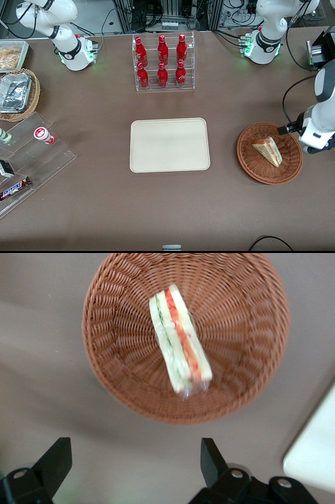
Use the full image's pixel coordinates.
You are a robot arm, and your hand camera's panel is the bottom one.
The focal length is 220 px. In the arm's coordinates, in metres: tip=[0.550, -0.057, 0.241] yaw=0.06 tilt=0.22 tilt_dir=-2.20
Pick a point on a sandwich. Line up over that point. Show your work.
Sandwich: at (180, 342)
Spot straight below the gripper: (165, 357)
Gap right in the picture ≈ 0.026 m
Gap up in the picture ≈ 0.044 m
Picture right, in the arm's axes = (cos(yaw), sin(yaw)) = (cos(0.06), sin(0.06)) = (0.998, 0.060)
Picture up, in the arm's axes = (-sin(yaw), cos(yaw)) = (-0.060, 0.998)
Move = gap right × picture right + gap up × picture up = 0.026 × (0.998, 0.060) + 0.044 × (-0.060, 0.998) = (0.023, 0.045) m
New position = tip + move = (0.550, -0.057) + (0.023, 0.045) = (0.573, -0.012) m
Distance to move = √(0.023² + 0.045²) = 0.051 m
Lined up before the move (within 0.02 m)? 0.051 ≥ 0.02, so no
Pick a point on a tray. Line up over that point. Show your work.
Tray: at (314, 450)
Spot straight below the gripper: (165, 357)
Gap right in the picture ≈ 0.281 m
Gap up in the picture ≈ -0.174 m
Picture right, in the arm's axes = (cos(yaw), sin(yaw)) = (cos(0.06), sin(0.06)) = (0.998, 0.060)
Picture up, in the arm's axes = (-sin(yaw), cos(yaw)) = (-0.060, 0.998)
Move = gap right × picture right + gap up × picture up = 0.281 × (0.998, 0.060) + (-0.174) × (-0.060, 0.998) = (0.291, -0.157) m
New position = tip + move = (0.550, -0.057) + (0.291, -0.157) = (0.841, -0.214) m
Distance to move = √(0.291² + (-0.157)²) = 0.331 m
Lined up before the move (within 0.02 m)? 0.331 ≥ 0.02, so no
